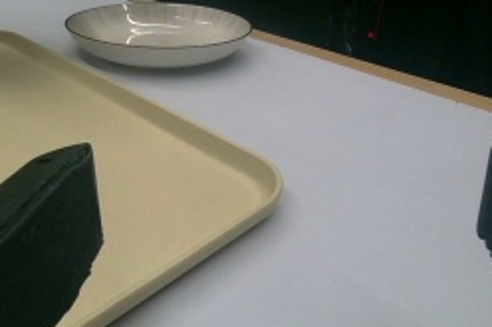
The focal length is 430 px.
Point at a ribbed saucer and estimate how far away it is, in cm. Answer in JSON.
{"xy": [157, 32], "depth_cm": 47.4}
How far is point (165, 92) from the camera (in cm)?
34.0
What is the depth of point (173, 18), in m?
0.494
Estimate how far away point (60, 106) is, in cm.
30.1
